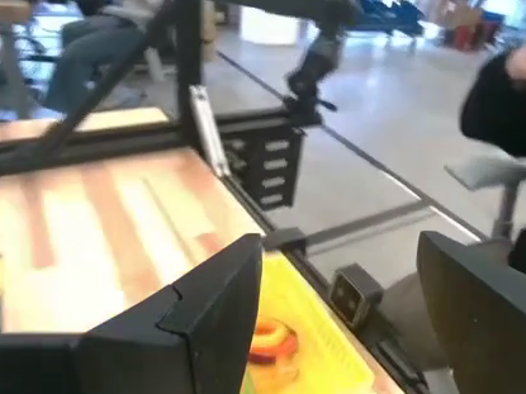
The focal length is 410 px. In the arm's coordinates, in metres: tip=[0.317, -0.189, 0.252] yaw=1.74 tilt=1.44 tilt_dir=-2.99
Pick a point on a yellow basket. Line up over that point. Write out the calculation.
Yellow basket: pixel (335, 378)
Spot straight below the gripper: below the picture
Offset right in the picture ≈ 0.037 m
Offset up in the picture ≈ 0.142 m
Picture right, in the arm's axes = (cos(yaw), sin(yaw)) = (cos(1.74), sin(1.74)) = (-0.168, 0.986)
Picture up, in the arm's axes = (-sin(yaw), cos(yaw)) = (-0.986, -0.168)
Move = offset right × picture right + offset up × picture up = 0.037 × (-0.168, 0.986) + 0.142 × (-0.986, -0.168) = (-0.146, 0.013) m
New position = tip + move = (0.317, -0.189) + (-0.146, 0.013) = (0.171, -0.176) m
Length of the move = √((-0.146)² + 0.013²) = 0.147 m
Lined up to begin with (within 0.02 m)? 0.147 ≥ 0.02, so no
